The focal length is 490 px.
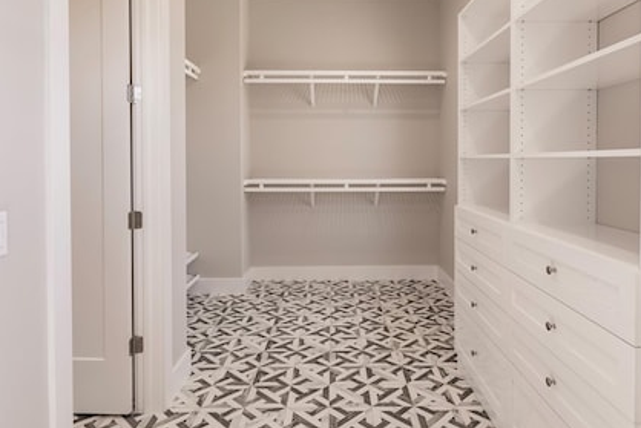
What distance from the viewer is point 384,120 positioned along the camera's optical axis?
4.66 metres

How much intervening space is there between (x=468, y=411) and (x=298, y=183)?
8.59 feet

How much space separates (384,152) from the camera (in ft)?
15.4

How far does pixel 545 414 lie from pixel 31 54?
186 cm

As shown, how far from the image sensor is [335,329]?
3.51 m

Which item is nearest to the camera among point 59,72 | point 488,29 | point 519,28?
point 59,72

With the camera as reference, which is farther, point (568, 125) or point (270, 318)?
point (270, 318)

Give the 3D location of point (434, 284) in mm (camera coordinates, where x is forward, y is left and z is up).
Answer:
(4646, -1076, -650)

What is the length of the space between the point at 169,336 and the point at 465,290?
1520 millimetres

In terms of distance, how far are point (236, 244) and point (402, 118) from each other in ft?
6.35

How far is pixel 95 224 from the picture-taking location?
7.58 feet

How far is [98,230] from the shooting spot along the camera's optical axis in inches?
91.1

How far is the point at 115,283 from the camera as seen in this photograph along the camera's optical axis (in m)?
2.35

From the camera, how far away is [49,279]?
136 centimetres

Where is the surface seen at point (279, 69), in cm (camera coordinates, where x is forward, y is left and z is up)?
(458, 38, 137)

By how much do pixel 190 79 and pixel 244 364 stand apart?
8.21 ft

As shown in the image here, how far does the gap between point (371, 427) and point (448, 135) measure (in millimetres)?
2697

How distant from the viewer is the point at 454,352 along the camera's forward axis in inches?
121

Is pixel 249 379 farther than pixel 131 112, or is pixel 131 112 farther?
pixel 249 379

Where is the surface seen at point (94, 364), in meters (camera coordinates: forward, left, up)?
(2.40, 1.04, -0.69)

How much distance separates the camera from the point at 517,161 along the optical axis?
196cm

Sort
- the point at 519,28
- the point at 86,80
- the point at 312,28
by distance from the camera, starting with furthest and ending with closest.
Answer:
the point at 312,28 > the point at 86,80 > the point at 519,28
